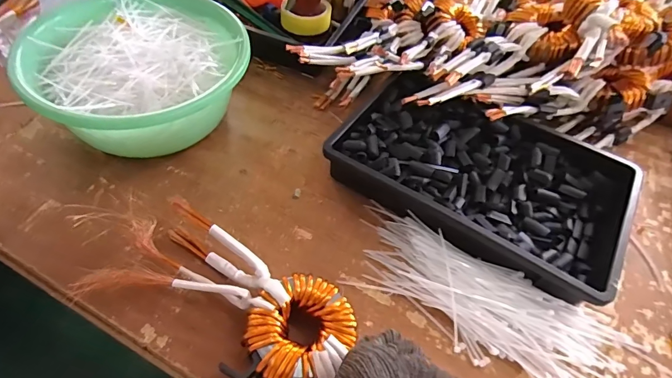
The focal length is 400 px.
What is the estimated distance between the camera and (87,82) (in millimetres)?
517

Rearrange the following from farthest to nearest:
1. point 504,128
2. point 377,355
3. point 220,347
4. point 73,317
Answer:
point 73,317 → point 504,128 → point 220,347 → point 377,355

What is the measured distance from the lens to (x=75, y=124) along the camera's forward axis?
18.73 inches

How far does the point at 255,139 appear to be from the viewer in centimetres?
62.3

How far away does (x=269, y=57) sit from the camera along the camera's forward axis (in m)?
0.741

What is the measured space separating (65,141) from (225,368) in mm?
432

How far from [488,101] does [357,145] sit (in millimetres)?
223

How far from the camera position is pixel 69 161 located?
54.7 centimetres

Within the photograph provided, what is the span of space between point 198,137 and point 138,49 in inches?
5.99

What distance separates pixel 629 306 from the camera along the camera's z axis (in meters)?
0.521

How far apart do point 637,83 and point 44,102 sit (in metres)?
0.830

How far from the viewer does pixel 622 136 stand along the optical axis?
0.685 m

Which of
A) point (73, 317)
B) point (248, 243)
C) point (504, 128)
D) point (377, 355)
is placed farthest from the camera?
point (73, 317)

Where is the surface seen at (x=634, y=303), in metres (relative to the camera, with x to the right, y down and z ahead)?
(0.363, 0.141, 0.524)

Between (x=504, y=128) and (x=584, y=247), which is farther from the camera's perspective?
(x=504, y=128)

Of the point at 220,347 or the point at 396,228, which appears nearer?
the point at 220,347

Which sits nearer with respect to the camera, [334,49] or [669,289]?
[669,289]

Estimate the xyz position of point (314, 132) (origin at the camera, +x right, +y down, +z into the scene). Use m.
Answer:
(-0.036, -0.091, 0.650)

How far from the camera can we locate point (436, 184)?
1.858ft

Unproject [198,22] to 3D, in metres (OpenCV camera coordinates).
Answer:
(-0.220, -0.264, 0.619)

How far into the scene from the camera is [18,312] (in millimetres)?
1182

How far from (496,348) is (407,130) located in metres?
0.308

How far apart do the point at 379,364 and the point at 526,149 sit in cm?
43.1
